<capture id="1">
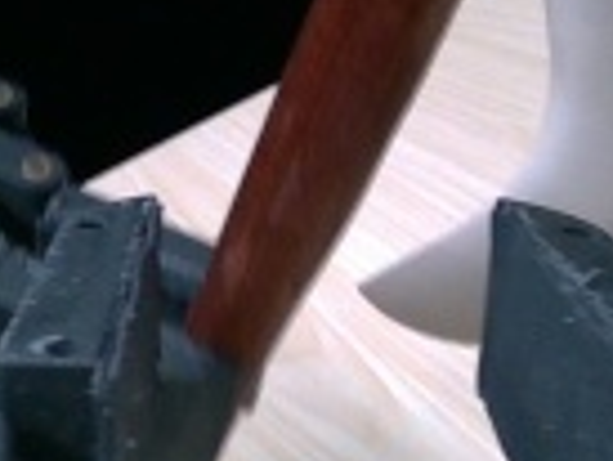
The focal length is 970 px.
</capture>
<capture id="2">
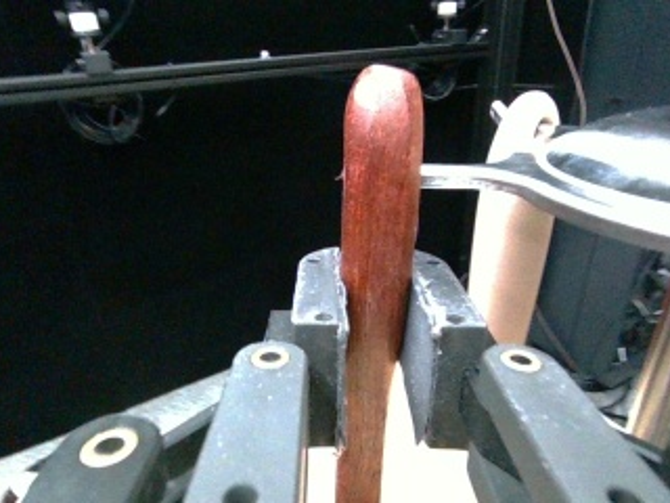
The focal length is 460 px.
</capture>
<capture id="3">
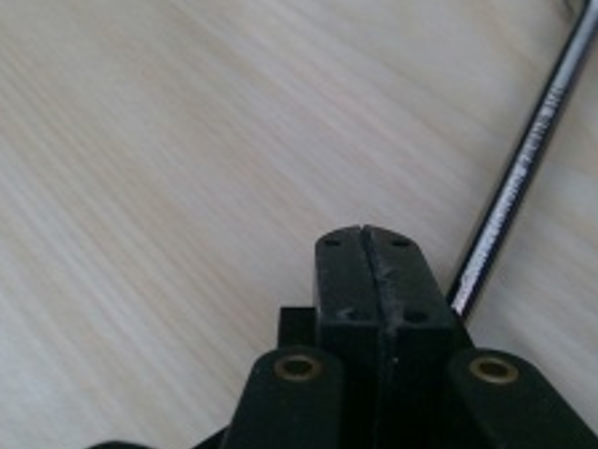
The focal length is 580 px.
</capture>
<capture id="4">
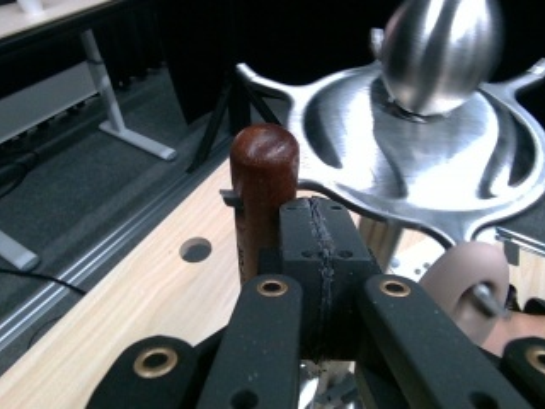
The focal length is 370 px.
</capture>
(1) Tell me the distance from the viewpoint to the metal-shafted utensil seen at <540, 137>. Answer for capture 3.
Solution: approx. 12.5 cm
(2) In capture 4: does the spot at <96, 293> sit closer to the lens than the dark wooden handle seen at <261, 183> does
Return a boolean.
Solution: false
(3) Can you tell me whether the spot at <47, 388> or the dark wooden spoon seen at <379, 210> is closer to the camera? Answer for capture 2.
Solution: the dark wooden spoon seen at <379, 210>
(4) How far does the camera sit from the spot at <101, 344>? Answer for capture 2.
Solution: approx. 104.0 cm
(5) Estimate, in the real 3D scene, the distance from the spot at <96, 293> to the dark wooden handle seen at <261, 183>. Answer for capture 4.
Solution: approx. 50.7 cm
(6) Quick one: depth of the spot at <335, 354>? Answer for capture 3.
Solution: approx. 7.6 cm
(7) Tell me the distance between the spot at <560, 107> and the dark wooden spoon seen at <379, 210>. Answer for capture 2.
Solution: approx. 132.1 cm
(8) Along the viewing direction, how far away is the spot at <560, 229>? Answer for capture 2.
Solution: approx. 133.3 cm
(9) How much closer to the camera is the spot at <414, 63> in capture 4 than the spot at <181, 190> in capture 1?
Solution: 41.1 cm
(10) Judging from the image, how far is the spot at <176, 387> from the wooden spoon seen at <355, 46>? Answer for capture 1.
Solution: approx. 5.5 cm
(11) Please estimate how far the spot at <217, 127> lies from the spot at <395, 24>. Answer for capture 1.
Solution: approx. 47.7 cm
